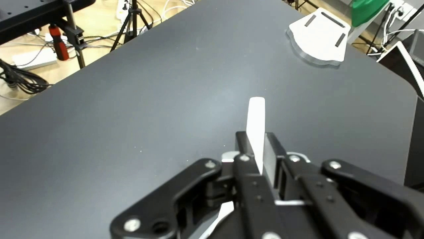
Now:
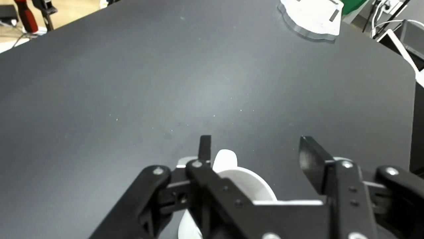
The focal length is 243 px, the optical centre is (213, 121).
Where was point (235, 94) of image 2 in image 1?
[243, 123]
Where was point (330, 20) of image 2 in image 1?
[336, 45]
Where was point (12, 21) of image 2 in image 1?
[36, 30]
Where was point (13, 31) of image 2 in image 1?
[37, 40]
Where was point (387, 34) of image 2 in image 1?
[396, 46]
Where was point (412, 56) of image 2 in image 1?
[419, 68]
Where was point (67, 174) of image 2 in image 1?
[101, 200]
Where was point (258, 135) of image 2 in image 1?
hidden
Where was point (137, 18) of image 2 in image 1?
[157, 50]
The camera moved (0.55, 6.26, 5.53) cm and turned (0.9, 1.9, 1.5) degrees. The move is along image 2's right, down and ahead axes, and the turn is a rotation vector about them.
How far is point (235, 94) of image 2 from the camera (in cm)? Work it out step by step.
In image 1: (243, 123)
Lens distortion: small
Without the rotation = (243, 123) rotated by (-0.9, -1.9, -1.5) degrees = (235, 126)
Parallax in y = 126 - 94 = 32 px
Pixels from centre = 126 - 121 = 5 px
Depth = (focal length · move down - pixels from centre · move ahead) / parallax = (243 · 6.26 - 5 · 5.53) / 32 = (1521.18 - 27.65) / 32 = 1493.53 / 32 = 46.7 cm
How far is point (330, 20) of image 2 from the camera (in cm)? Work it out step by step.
In image 1: (336, 45)
Lens distortion: small
Without the rotation = (336, 45) rotated by (-0.9, -1.9, -1.5) degrees = (324, 47)
Parallax in y = 47 - 20 = 27 px
Pixels from centre = 47 - 121 = -74 px
Depth = (focal length · move down - pixels from centre · move ahead) / parallax = (243 · 6.26 - (-74) · 5.53) / 27 = (1521.18 - (-409.22)) / 27 = 1930.4 / 27 = 71.5 cm
